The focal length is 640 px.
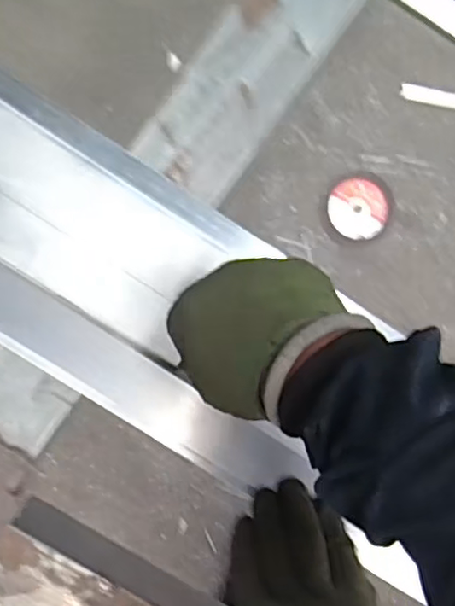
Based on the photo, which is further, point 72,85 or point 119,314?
point 72,85

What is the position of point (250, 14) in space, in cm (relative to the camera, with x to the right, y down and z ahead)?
(1.7, -21.2, 51.0)

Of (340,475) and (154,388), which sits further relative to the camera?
(154,388)

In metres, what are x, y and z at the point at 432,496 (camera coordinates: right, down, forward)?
(0.086, 0.081, 0.261)

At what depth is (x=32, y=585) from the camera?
1.678ft

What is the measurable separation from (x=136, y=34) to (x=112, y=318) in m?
0.65

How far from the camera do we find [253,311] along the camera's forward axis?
34.8 cm

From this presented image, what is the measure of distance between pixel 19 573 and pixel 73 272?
0.25 m

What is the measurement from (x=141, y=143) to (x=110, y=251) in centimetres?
8.7

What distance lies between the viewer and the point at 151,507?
0.98 meters

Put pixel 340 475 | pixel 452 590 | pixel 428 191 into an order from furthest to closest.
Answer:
pixel 428 191, pixel 340 475, pixel 452 590

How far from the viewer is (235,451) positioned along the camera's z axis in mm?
468

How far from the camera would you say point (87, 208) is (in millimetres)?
485

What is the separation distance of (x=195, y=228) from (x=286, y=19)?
17.1 centimetres

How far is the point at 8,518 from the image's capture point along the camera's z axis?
50.9 centimetres

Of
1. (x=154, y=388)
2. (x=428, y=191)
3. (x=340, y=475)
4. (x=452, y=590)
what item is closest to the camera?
(x=452, y=590)

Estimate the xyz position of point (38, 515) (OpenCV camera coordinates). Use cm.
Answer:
(-16.7, 18.7, 55.0)

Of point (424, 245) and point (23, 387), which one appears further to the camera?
point (424, 245)

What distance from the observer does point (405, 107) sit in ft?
3.21

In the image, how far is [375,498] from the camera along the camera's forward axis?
27.7 cm

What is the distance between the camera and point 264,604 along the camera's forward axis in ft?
1.30

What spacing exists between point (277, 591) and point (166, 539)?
2.065 feet

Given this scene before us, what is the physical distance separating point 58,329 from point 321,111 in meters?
0.63
